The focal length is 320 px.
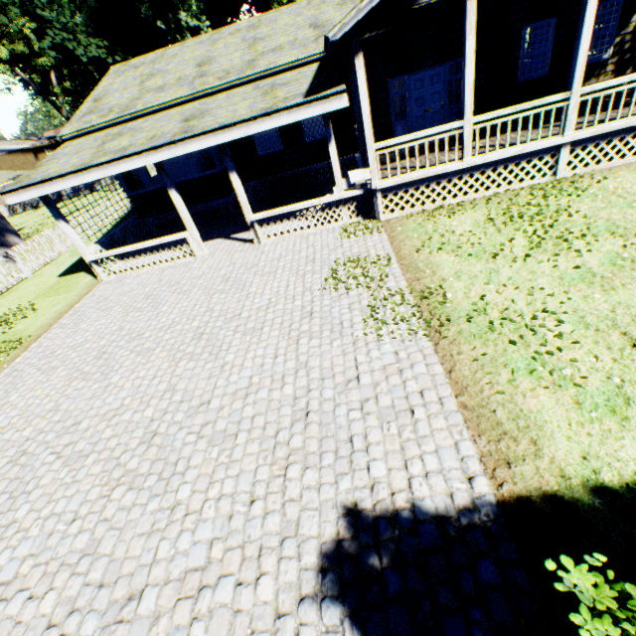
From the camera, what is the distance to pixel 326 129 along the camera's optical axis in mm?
8688

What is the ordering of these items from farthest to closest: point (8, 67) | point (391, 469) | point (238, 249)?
point (8, 67) → point (238, 249) → point (391, 469)

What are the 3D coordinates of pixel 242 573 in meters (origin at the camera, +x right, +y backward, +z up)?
(-0.76, -3.24, -2.61)

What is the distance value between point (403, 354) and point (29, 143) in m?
71.8

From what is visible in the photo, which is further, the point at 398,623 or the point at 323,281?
the point at 323,281

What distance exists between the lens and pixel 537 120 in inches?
419

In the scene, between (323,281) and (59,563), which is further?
(323,281)

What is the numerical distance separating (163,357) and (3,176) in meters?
66.0

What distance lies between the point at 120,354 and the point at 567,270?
365 inches

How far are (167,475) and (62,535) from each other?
1376 mm

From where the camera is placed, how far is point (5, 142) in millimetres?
53438

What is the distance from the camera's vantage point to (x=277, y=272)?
8.58 m

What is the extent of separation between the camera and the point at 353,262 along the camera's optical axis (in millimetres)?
7934

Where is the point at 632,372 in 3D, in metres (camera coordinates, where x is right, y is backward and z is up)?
(3.89, -3.94, -0.67)

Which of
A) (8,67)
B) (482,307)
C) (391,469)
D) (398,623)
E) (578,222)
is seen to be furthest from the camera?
(8,67)

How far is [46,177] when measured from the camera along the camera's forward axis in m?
9.03

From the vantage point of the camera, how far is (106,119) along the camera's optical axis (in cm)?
1145

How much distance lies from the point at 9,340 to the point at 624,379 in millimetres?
13808

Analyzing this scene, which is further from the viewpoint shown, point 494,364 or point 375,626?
point 494,364

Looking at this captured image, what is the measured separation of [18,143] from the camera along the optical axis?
169 ft

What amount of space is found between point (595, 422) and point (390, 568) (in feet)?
9.10

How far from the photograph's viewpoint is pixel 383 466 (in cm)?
376

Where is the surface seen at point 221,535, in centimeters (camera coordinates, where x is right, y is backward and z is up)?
(-109, -359, -245)
